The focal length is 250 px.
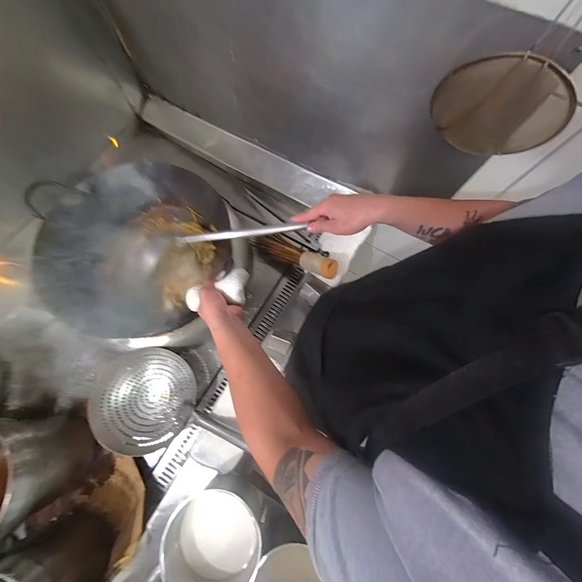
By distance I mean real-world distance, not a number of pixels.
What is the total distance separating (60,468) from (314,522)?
0.67 meters

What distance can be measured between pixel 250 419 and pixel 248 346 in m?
0.11

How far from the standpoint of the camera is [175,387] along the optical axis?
670mm

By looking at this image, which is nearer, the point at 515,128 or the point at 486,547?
the point at 486,547

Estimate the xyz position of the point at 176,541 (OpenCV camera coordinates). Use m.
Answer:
(-0.206, 0.449, 0.446)

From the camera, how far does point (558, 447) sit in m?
0.12

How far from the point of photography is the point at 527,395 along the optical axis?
0.14 metres

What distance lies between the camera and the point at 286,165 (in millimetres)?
799

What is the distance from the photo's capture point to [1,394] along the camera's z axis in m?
0.58

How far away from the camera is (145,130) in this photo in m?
0.95

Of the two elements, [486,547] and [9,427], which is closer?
[486,547]

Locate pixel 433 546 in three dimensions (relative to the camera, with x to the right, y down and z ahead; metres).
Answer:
(0.078, 0.140, 0.136)

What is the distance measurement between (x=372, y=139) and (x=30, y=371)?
1.06 m

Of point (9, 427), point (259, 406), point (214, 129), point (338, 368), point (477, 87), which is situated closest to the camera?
point (338, 368)

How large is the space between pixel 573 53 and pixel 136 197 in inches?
34.31

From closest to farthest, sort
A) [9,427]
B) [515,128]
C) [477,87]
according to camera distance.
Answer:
[477,87], [515,128], [9,427]

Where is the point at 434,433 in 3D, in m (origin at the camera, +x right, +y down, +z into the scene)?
(0.095, 0.094, 0.165)

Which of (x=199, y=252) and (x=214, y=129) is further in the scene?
(x=214, y=129)

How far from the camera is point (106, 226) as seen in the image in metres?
0.66

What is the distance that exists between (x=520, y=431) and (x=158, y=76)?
1.12 m

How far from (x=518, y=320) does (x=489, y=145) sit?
447 millimetres

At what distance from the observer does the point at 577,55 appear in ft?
1.08

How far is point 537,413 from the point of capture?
0.13 m
